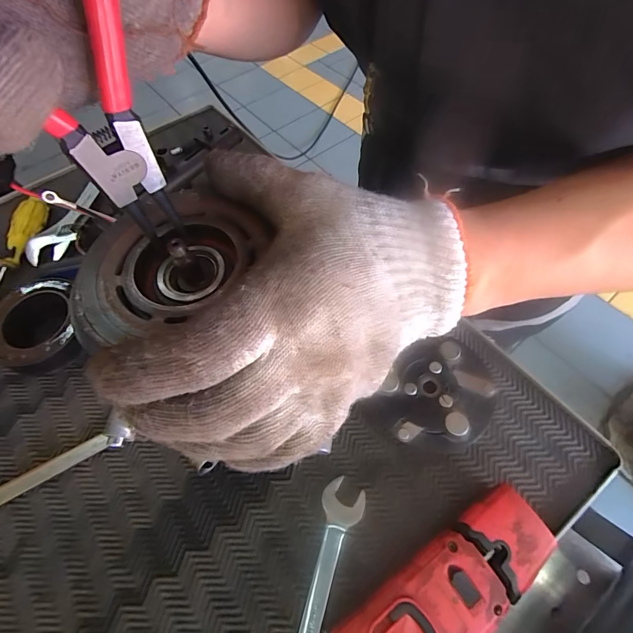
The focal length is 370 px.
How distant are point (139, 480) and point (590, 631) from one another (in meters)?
0.354

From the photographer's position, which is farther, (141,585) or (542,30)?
(141,585)

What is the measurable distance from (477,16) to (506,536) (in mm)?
312

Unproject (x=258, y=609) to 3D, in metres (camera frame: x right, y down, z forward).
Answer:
(-0.039, 0.197, 0.276)

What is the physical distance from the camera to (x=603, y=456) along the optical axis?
0.992 feet

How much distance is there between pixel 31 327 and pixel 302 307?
37.2cm

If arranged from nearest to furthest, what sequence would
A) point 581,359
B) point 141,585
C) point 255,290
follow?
point 255,290 < point 141,585 < point 581,359

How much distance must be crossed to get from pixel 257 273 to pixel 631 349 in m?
1.504

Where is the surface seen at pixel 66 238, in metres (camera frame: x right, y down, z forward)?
(-0.299, -0.097, 0.449)

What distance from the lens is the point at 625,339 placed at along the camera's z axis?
48.85 inches

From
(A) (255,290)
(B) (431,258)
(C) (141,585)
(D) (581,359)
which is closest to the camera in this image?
(A) (255,290)

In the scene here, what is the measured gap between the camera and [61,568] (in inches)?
11.72

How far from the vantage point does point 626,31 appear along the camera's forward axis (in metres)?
0.133

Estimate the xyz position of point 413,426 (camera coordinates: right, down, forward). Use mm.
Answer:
(79, 86, 309)

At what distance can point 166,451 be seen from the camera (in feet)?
1.122

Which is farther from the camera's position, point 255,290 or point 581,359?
point 581,359

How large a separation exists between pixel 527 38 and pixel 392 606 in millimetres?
327

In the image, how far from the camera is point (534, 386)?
0.333 metres

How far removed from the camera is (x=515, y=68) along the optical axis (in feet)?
0.594

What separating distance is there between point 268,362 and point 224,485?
21.4 centimetres

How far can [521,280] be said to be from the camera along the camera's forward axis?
183mm

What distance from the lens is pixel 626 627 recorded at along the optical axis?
0.272m

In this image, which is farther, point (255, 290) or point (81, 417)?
point (81, 417)
